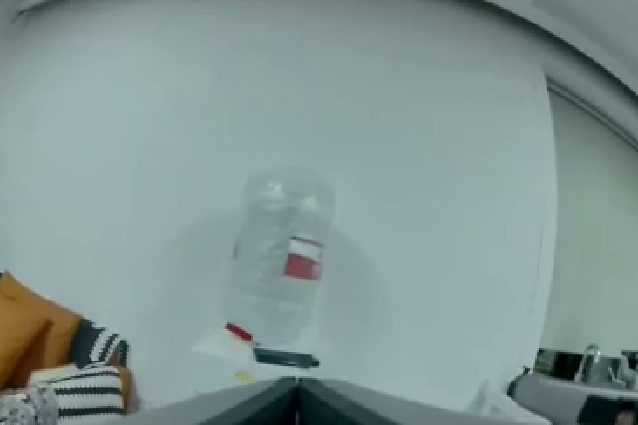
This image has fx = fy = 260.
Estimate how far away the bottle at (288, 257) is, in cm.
71.3
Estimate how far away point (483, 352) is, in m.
0.839
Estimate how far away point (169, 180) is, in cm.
96.2
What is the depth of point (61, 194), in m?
1.001
